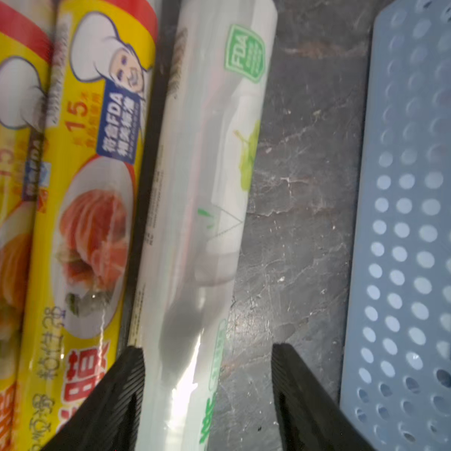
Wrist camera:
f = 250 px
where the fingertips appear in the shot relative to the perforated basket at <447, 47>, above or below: below
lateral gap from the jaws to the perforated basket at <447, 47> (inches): 5.6 right
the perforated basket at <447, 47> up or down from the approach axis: up
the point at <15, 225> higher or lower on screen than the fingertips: higher
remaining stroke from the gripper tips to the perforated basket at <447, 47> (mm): 109
